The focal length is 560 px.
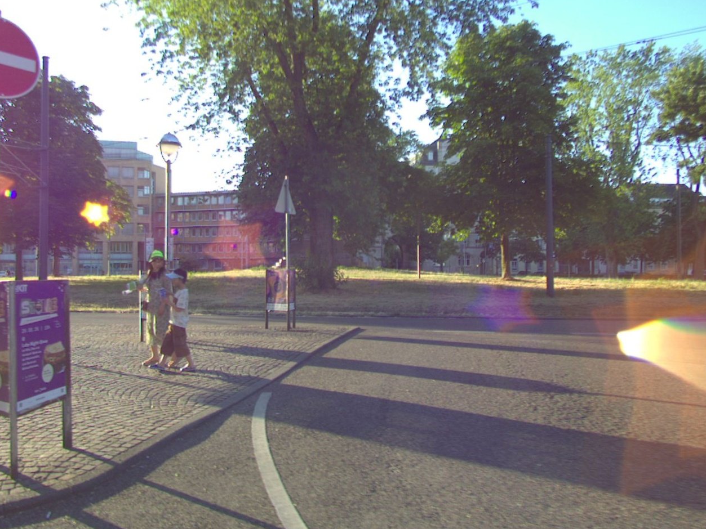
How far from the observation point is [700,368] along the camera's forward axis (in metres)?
7.85

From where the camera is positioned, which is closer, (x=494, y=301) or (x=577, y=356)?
(x=577, y=356)

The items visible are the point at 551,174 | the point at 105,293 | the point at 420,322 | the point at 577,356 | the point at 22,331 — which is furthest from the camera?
the point at 551,174

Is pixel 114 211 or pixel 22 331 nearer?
pixel 22 331

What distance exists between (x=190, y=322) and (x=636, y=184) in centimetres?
5677

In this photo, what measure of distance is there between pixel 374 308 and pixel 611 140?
1601 inches

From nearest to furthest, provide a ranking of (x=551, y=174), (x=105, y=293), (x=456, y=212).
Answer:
(x=105, y=293)
(x=551, y=174)
(x=456, y=212)

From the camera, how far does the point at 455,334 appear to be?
1204 cm

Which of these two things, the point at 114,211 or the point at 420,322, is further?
the point at 114,211

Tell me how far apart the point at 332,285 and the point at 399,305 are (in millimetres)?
4478

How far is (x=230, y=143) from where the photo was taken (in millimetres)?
26746

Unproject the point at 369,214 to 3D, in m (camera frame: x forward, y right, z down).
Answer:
(22.85, 0.65, -1.97)

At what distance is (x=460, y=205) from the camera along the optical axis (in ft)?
106

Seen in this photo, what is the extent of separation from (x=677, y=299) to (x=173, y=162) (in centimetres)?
2185

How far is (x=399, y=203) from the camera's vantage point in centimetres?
3328

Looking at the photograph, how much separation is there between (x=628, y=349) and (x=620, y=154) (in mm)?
49488

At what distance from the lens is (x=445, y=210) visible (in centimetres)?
3241

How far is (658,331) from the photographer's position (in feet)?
44.5

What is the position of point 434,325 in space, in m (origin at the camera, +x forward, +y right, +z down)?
(14.50, 2.03, 1.50)

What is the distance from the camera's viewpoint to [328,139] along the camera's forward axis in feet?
74.3

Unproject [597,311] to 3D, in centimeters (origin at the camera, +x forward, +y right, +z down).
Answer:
(2113, 863, 161)

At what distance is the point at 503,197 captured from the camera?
2955 centimetres

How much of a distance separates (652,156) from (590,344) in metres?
56.1
